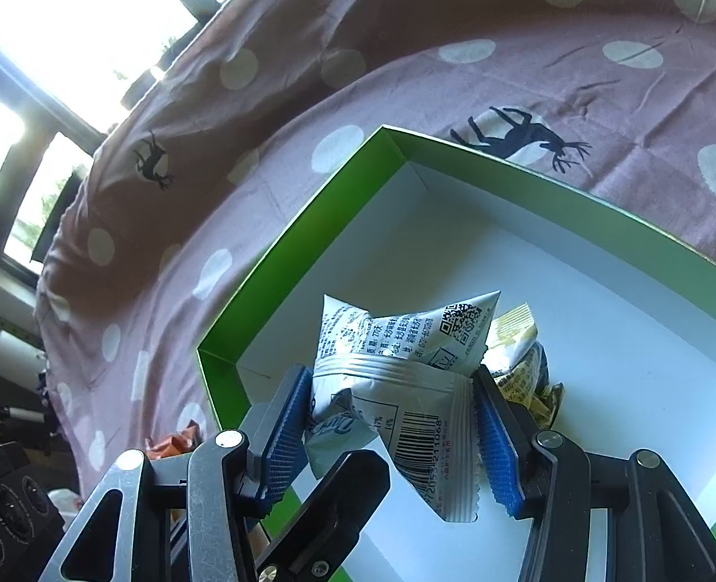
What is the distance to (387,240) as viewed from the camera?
25.8 cm

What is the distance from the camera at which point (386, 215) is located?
9.78 inches

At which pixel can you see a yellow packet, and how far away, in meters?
(517, 353), 0.121 meters

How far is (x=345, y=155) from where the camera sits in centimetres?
34.2

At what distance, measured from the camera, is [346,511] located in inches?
3.34

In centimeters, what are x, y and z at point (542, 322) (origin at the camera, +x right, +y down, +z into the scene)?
(9.9, 1.8, 17.1)

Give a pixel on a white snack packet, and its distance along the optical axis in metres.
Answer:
(419, 393), 0.092 metres

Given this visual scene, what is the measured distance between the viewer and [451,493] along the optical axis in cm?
9.4

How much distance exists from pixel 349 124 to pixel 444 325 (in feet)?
1.099

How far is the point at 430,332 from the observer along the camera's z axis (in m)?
0.096

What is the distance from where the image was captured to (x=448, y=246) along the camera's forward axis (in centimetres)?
22.7

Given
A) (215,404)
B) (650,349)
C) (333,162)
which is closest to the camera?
(650,349)

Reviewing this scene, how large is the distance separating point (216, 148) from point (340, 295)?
363mm

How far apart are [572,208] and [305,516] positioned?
0.149 m

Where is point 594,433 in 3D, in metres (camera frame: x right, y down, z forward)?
(0.112, 0.070, 0.131)

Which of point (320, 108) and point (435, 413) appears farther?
point (320, 108)

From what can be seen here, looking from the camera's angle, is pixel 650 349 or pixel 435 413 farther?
pixel 650 349

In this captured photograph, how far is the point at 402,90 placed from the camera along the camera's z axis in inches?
13.56

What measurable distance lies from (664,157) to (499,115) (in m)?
0.140
